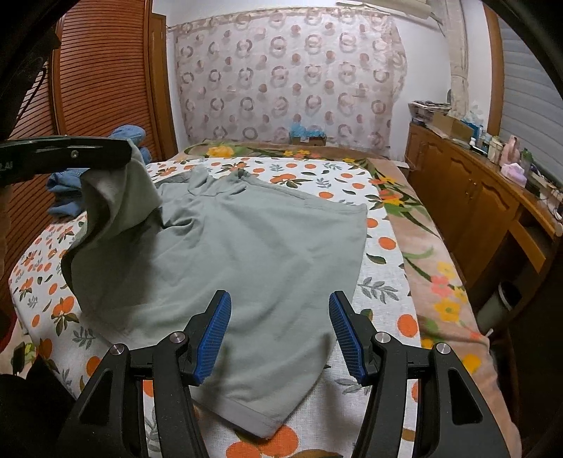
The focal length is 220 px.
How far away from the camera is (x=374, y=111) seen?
5.412 feet

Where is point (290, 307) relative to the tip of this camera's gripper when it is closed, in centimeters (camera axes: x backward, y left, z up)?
(-2.1, -0.7, -0.7)

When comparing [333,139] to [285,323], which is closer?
[285,323]

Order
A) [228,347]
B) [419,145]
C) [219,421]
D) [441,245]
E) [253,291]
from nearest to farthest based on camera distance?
1. [219,421]
2. [228,347]
3. [253,291]
4. [441,245]
5. [419,145]

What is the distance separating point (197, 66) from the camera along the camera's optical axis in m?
1.61

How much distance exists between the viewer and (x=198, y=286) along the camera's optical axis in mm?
163

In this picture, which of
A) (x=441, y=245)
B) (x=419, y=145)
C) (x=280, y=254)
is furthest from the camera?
(x=419, y=145)

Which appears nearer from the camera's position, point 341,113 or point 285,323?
point 285,323

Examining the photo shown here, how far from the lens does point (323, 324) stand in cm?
13.8

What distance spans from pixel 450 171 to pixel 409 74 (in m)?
1.11

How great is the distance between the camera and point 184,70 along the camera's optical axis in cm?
163.5

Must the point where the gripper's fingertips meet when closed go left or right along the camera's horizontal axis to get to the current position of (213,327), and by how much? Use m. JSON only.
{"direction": "left", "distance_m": 0.028}

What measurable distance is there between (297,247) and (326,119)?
2051 millimetres

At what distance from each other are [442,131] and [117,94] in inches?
86.13

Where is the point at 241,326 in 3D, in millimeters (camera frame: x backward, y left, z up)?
(-139, 24, -54)

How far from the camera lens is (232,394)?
102mm

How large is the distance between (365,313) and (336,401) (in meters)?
0.07

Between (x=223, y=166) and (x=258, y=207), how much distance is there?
14.6 cm

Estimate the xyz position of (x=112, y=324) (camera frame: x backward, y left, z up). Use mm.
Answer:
(-130, 130, -63)

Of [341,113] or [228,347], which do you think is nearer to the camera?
[228,347]

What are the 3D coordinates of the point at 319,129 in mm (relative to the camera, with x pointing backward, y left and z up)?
(-1890, -395, 1089)

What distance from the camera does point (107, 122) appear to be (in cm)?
77.6

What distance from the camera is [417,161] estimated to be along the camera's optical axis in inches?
62.84

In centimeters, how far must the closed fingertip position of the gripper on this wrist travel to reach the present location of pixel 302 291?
3.5

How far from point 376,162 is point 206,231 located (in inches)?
53.10

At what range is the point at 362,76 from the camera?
1476 mm

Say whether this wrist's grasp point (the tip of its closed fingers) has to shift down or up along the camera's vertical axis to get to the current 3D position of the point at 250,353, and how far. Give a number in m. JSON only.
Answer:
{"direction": "down", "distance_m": 0.030}
